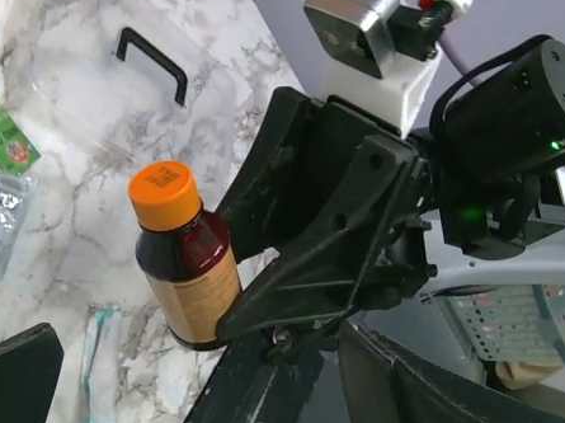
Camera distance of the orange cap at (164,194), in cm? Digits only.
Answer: 20.2
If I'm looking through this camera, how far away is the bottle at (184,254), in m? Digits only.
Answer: 0.218
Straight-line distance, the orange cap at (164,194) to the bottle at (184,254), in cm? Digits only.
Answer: 2.9
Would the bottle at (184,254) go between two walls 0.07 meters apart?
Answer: Yes.
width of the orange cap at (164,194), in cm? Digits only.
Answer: 2.7
